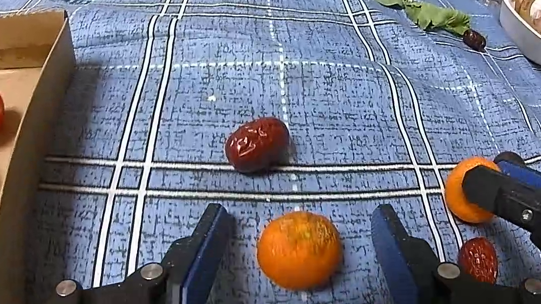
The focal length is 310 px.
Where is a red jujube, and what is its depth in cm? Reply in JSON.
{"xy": [257, 144], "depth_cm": 13.4}
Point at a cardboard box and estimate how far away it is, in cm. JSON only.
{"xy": [46, 73], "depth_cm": 11.0}
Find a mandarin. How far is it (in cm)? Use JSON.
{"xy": [300, 257], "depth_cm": 10.1}
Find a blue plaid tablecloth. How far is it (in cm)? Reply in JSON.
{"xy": [302, 43], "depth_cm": 21.3}
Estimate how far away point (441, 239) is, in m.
0.140
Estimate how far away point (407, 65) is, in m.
0.228
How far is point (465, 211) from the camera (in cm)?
13.9
